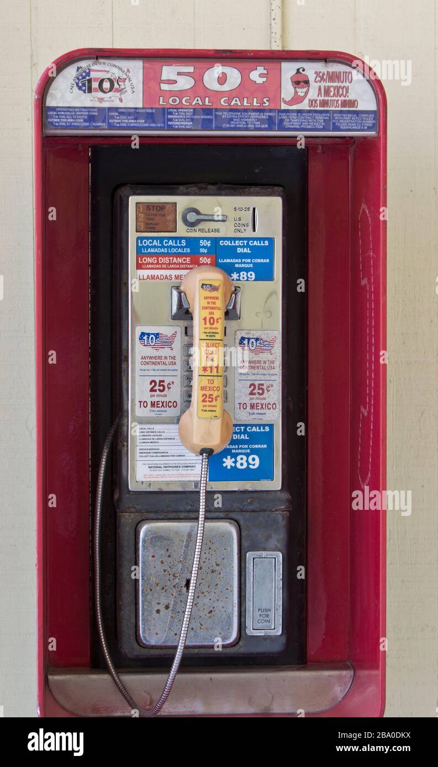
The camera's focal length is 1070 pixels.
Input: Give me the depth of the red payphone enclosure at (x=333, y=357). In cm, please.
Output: 125.9
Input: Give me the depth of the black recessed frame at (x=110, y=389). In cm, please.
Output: 121.9
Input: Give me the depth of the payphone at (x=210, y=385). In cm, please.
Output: 112.7
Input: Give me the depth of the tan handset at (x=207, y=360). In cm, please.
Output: 113.0
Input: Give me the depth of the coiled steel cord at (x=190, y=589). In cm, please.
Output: 114.2
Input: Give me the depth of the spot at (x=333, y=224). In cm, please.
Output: 124.8
